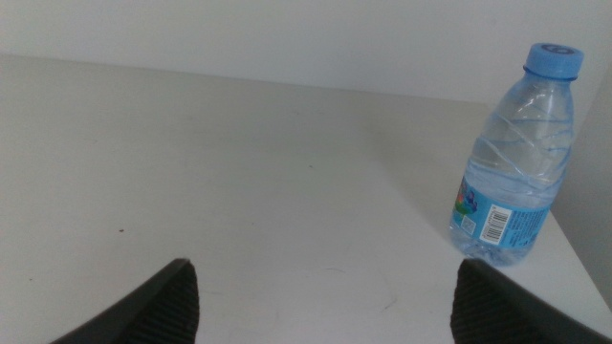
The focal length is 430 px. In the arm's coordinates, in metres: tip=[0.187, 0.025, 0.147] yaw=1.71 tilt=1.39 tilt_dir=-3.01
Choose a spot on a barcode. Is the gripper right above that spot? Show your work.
Barcode: pixel (498, 216)
Where the gripper would land: below the image
Gap right in the image ≈ 0.137 m
Gap up in the image ≈ 0.169 m
Image right, in the arm's axes = (cos(yaw), sin(yaw)) = (cos(1.71), sin(1.71)) = (-0.139, 0.990)
Image up, in the arm's axes = (-sin(yaw), cos(yaw)) = (-0.990, -0.139)
Move = gap right * image right + gap up * image up = 0.137 * (-0.139, 0.990) + 0.169 * (-0.990, -0.139) = (-0.186, 0.112) m
Goal = tip + move = (0.187, 0.025) + (-0.186, 0.112) = (0.001, 0.137) m
Length of the move = sqrt((-0.186)^2 + 0.112^2) = 0.217 m
Lined up (within 0.02 m)? 0.217 >= 0.02, so no
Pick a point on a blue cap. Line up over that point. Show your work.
Blue cap: pixel (553, 58)
Where the gripper would land: below the image
Gap right in the image ≈ 0.141 m
Gap up in the image ≈ 0.179 m
Image right, in the arm's axes = (cos(yaw), sin(yaw)) = (cos(1.71), sin(1.71)) = (-0.139, 0.990)
Image up, in the arm's axes = (-sin(yaw), cos(yaw)) = (-0.990, -0.139)
Move = gap right * image right + gap up * image up = 0.141 * (-0.139, 0.990) + 0.179 * (-0.990, -0.139) = (-0.197, 0.115) m
Goal = tip + move = (0.187, 0.025) + (-0.197, 0.115) = (-0.010, 0.140) m
Length of the move = sqrt((-0.197)^2 + 0.115^2) = 0.228 m
Lined up before the move (within 0.02 m)? 0.228 >= 0.02, so no
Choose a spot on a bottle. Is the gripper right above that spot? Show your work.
Bottle: pixel (514, 170)
Where the gripper would land: below the image
Gap right in the image ≈ 0.139 m
Gap up in the image ≈ 0.172 m
Image right, in the arm's axes = (cos(yaw), sin(yaw)) = (cos(1.71), sin(1.71)) = (-0.139, 0.990)
Image up, in the arm's axes = (-sin(yaw), cos(yaw)) = (-0.990, -0.139)
Move = gap right * image right + gap up * image up = 0.139 * (-0.139, 0.990) + 0.172 * (-0.990, -0.139) = (-0.190, 0.114) m
Goal = tip + move = (0.187, 0.025) + (-0.190, 0.114) = (-0.003, 0.139) m
Length of the move = sqrt((-0.190)^2 + 0.114^2) = 0.222 m
Lined up (within 0.02 m)? 0.222 >= 0.02, so no
